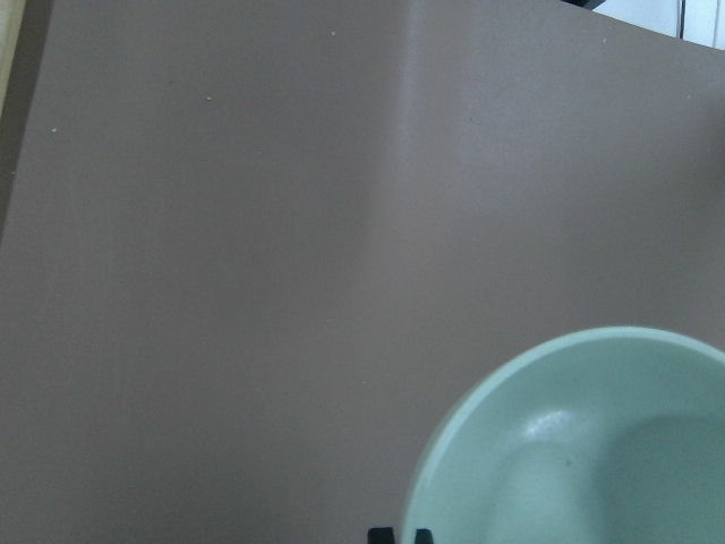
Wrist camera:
Q1. Kindly provide the distance between point 679,247 and point 398,451.
A: 3.8 inches B: 10.2 inches C: 6.2 inches D: 16.8 inches
A1. B: 10.2 inches

Q2. How far is point 292,469 located from point 455,69?
A: 11.0 inches B: 6.1 inches
A2. A: 11.0 inches

Q3. Which object lies further away from the lens, point 292,469 or point 616,311?
A: point 616,311 B: point 292,469
A3. A: point 616,311

Q4. What is the distance between the camera and point 177,302?
A: 25.7 inches B: 12.1 inches C: 5.7 inches
A4. B: 12.1 inches

Q5. Is it point 675,469 or point 398,451 that's closer to the camera?
A: point 398,451 B: point 675,469
A5. B: point 675,469

Q6. How far away from the viewer does point 455,69 sit?
A: 86.0 inches B: 46.9 inches C: 25.5 inches D: 13.9 inches
A6. D: 13.9 inches

Q7. please estimate depth for point 679,247
A: 27.5 inches B: 15.5 inches C: 8.8 inches
A7. B: 15.5 inches

